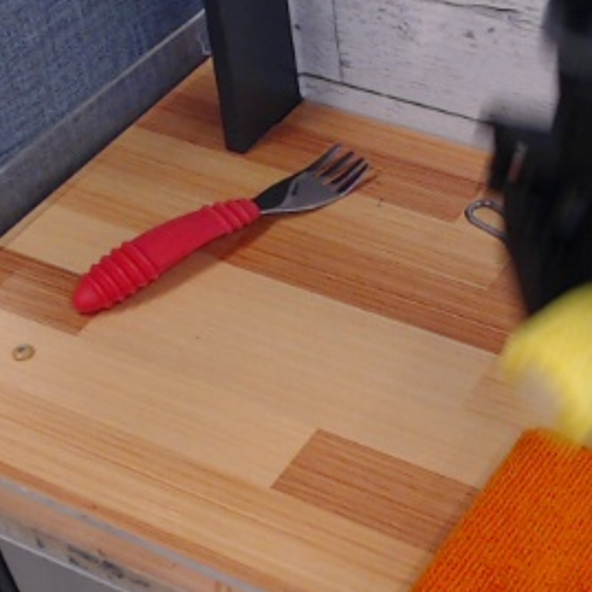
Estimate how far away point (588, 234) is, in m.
0.373
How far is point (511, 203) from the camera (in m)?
0.377
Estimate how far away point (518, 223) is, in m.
0.379
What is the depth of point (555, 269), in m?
0.392
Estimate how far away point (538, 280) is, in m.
0.388
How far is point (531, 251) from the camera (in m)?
0.381
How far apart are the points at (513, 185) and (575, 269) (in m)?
0.035
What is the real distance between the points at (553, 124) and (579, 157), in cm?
3.0
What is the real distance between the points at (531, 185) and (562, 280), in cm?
3.3
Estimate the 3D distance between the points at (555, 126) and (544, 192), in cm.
1.9
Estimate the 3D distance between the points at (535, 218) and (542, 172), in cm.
1.4
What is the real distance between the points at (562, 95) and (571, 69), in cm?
0.9
